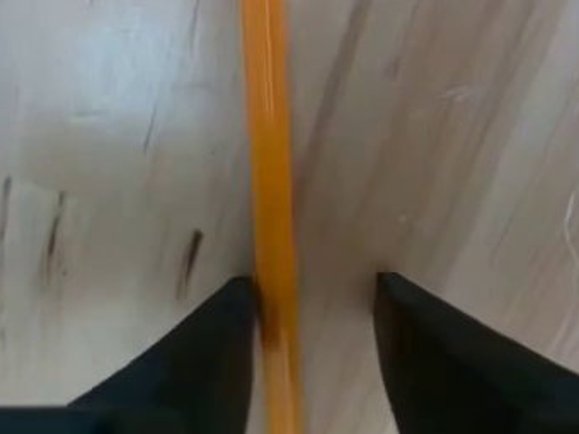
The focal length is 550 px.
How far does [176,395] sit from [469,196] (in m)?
0.065

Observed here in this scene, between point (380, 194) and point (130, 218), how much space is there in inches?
1.79

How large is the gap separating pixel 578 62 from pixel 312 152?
48mm

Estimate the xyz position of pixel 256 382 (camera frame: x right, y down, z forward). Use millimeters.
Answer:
(-7, 32, 107)

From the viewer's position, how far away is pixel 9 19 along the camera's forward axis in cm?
8.8

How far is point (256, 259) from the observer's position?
0.100 metres

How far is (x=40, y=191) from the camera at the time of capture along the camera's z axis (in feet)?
0.317

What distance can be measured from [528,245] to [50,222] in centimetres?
8.8

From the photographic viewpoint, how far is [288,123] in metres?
0.095

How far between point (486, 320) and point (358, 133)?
0.045m

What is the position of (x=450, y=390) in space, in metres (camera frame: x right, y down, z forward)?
(0.021, 0.023, 0.074)

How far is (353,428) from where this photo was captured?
0.113m

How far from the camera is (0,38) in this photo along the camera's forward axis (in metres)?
0.089

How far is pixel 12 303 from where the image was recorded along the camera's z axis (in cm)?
10.3

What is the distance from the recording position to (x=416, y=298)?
9.4 cm

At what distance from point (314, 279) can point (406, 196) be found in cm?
2.3

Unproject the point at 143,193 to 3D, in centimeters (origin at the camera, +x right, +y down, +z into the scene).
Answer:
(-2.6, -0.4, 9.8)

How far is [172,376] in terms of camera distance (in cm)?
6.5
